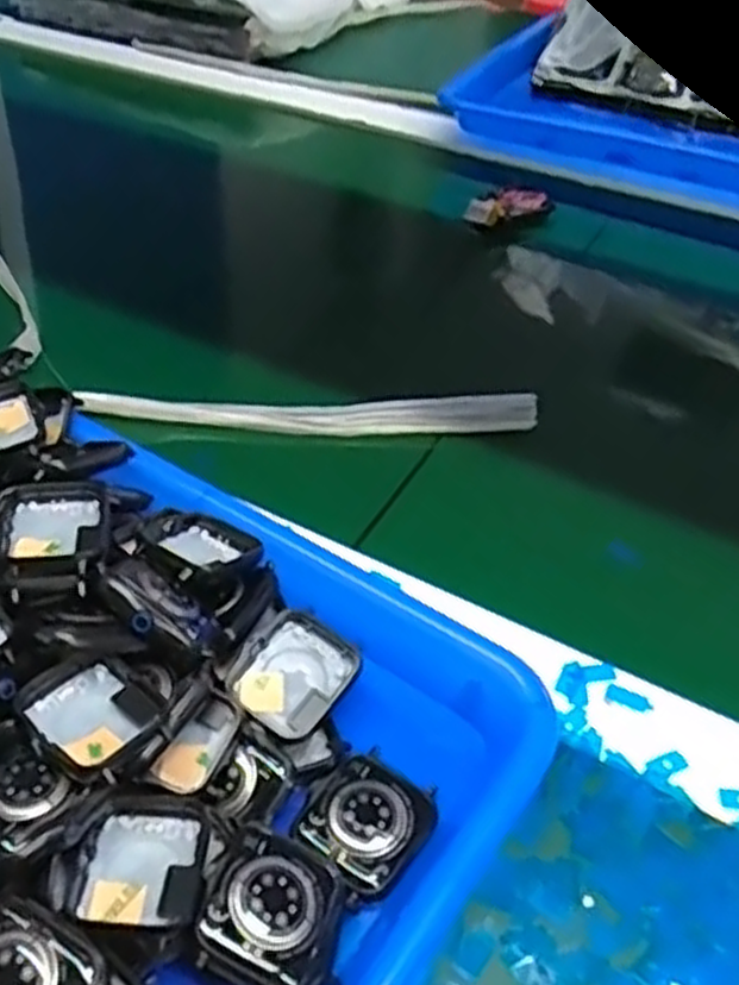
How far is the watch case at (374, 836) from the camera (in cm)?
30.4
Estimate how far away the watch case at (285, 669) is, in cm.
33.6
